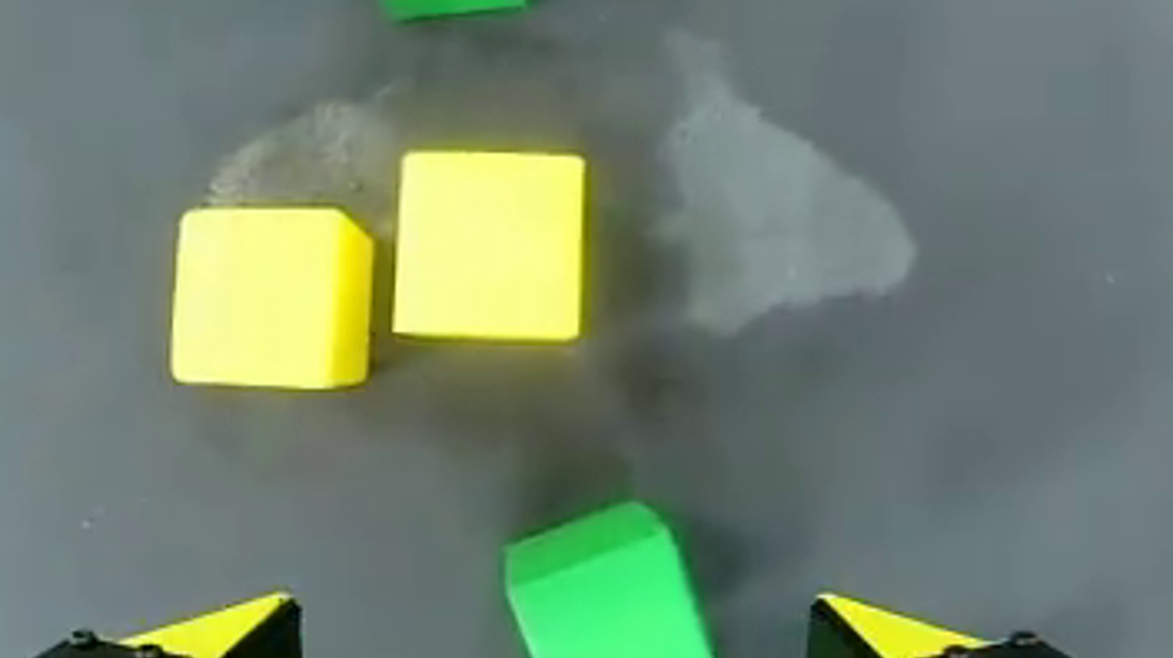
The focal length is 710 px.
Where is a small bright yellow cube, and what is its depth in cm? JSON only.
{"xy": [486, 220], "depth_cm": 10.7}
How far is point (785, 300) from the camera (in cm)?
14.1
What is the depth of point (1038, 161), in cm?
14.3
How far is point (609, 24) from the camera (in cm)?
13.8
